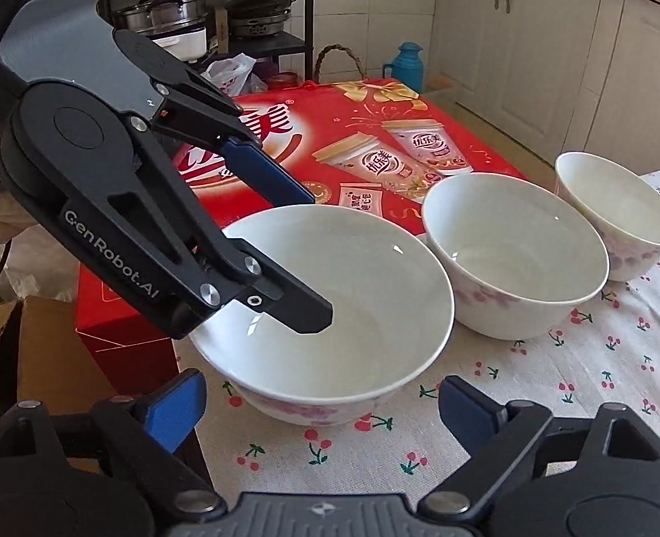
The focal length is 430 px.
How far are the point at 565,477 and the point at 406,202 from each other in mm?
320

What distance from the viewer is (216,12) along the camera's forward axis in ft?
3.357

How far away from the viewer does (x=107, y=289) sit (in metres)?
0.274

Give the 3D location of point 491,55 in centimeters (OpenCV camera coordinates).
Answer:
(61.7, -81.5, 140.1)

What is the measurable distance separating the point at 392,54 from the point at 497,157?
4.747ft

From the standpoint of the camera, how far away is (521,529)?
0.153 ft

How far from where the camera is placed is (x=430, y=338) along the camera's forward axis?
0.154 metres

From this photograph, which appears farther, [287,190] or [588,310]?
[588,310]

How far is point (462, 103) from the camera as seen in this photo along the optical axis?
5.414ft

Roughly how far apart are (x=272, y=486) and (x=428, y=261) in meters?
0.116

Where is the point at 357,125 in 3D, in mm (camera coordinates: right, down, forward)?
(32, -165, 472)

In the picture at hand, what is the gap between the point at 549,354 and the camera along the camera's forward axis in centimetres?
22.0

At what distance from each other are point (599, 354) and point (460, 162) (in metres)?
0.260

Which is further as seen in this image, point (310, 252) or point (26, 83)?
point (310, 252)

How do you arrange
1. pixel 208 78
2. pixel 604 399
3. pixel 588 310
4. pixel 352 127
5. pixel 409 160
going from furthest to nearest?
pixel 208 78
pixel 352 127
pixel 409 160
pixel 588 310
pixel 604 399

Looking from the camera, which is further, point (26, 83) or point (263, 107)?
point (263, 107)

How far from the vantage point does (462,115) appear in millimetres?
1646

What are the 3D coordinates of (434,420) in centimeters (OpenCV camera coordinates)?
(5.0, 7.2, 19.1)

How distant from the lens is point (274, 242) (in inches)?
7.87

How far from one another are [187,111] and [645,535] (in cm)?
20.3

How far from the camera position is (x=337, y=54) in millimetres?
1476

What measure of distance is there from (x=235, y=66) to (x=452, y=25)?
1.114 metres

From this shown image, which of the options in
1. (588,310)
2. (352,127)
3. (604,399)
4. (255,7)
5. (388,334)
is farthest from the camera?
(255,7)
